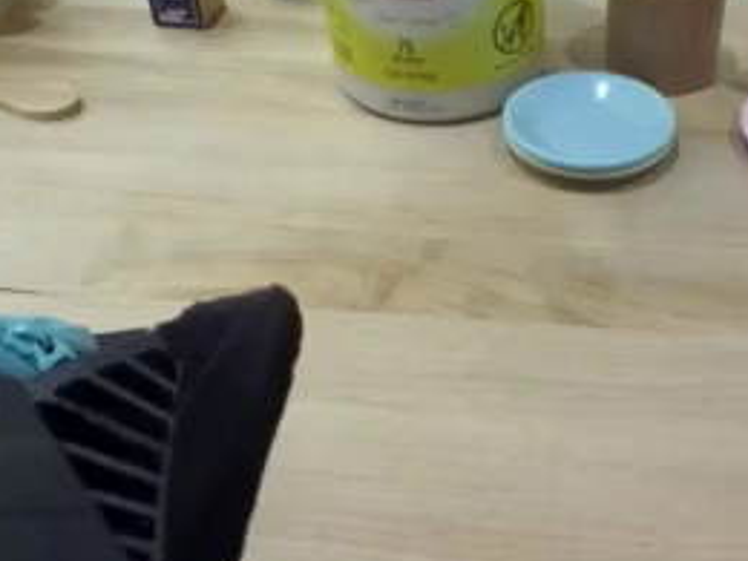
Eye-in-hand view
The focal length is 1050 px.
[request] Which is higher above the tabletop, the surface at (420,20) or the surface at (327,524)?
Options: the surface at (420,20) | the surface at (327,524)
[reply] the surface at (420,20)
